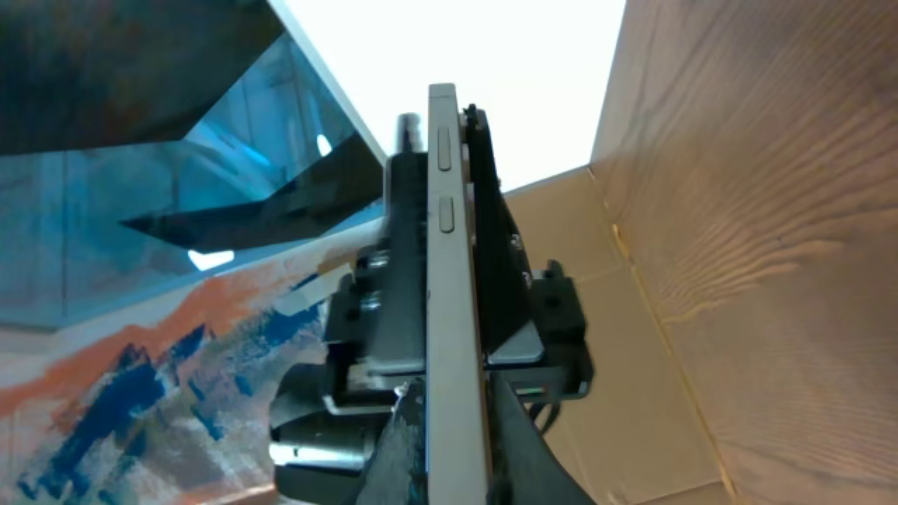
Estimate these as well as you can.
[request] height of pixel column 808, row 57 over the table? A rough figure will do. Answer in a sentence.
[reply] It's 0 mm up.
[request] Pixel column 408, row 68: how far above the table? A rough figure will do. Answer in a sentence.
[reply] It's 265 mm up.
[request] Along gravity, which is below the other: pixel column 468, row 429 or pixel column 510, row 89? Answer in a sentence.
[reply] Pixel column 510, row 89 is lower.
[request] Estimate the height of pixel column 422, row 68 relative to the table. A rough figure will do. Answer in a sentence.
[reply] Its height is 249 mm.
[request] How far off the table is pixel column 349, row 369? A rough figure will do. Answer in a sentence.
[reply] Its height is 308 mm.
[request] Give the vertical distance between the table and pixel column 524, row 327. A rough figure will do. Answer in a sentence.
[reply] It's 243 mm up.
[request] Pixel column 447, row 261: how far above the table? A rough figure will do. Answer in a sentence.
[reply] It's 254 mm up.
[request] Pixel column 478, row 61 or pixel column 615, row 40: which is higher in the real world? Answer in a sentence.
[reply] Pixel column 478, row 61 is higher.
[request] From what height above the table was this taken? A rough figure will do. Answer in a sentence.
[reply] The camera is at 245 mm.
